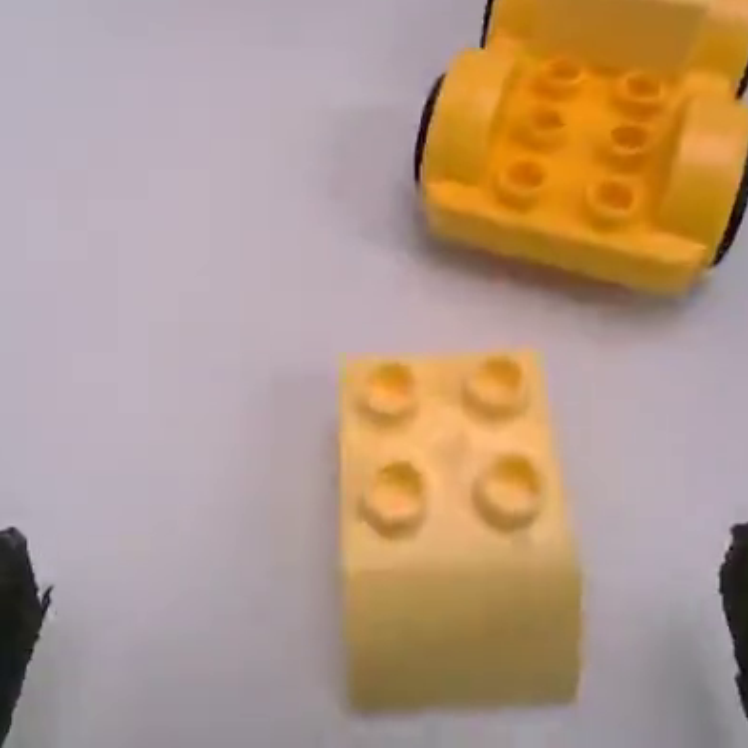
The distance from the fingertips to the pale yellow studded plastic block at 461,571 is 10 millimeters.
